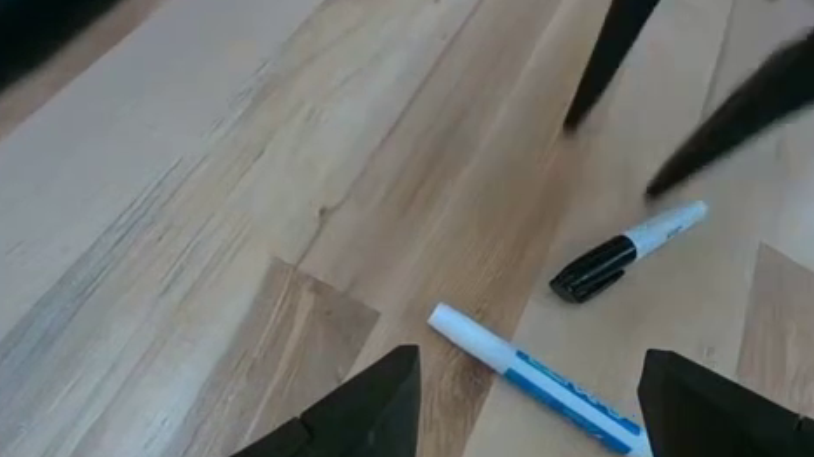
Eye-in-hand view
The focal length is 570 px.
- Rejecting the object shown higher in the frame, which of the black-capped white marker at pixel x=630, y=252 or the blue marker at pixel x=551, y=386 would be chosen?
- The blue marker.
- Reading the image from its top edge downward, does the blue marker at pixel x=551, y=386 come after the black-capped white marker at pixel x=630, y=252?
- Yes.
